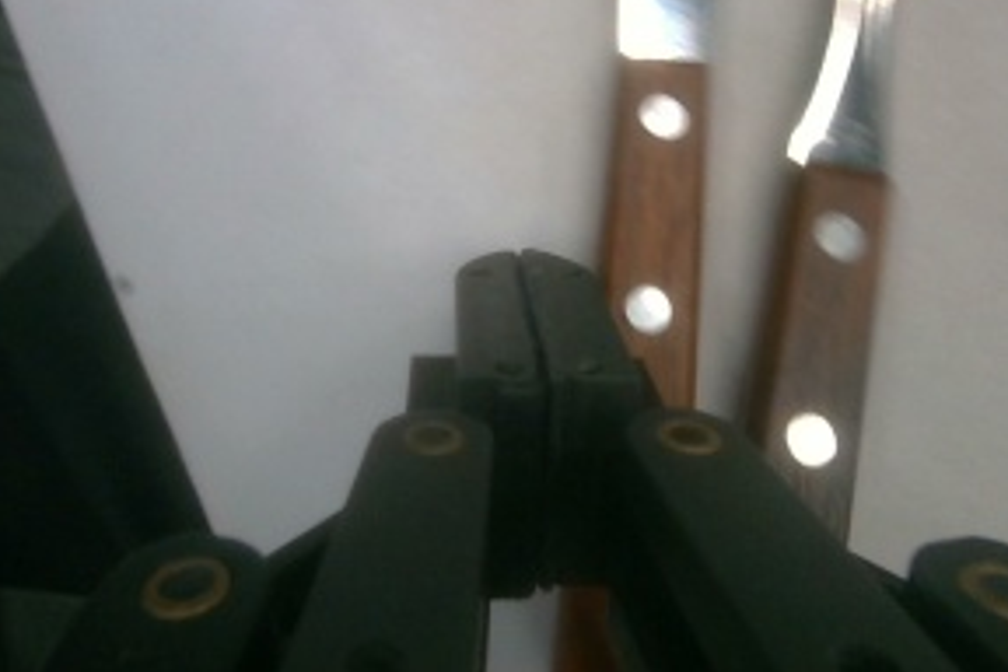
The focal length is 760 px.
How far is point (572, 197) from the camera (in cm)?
11.5
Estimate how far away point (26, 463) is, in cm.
16.1
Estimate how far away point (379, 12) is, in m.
0.125
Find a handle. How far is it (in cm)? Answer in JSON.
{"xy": [803, 411], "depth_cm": 10.4}
